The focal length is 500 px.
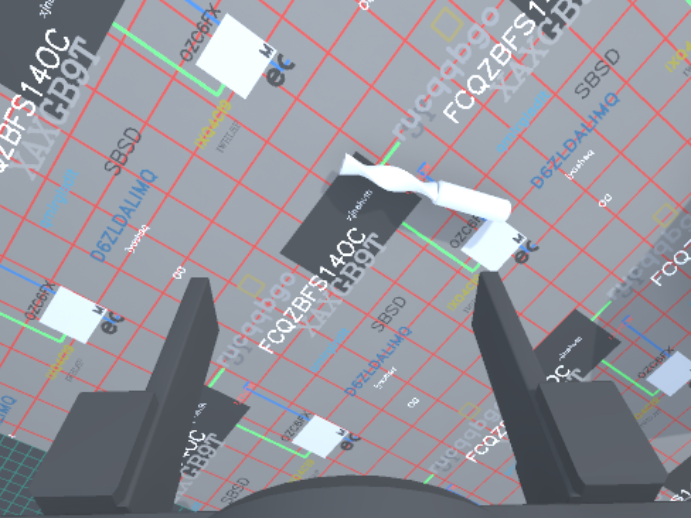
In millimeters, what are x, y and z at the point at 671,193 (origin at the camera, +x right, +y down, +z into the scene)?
(167, -34, 256)

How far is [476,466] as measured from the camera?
1.085 feet

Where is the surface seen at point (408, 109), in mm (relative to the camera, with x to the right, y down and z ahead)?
(29, -68, 226)

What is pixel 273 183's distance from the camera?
9.27 inches

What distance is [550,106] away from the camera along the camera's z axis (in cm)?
23.1

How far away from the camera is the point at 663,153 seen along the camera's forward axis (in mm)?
246

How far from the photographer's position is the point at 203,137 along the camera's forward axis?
0.733 ft

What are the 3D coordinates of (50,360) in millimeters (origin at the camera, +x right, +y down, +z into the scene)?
(-155, 53, 268)

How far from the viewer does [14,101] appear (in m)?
0.210

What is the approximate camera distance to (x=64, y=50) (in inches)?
7.97

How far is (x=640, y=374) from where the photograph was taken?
30.8cm

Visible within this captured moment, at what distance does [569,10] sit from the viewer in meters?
0.213
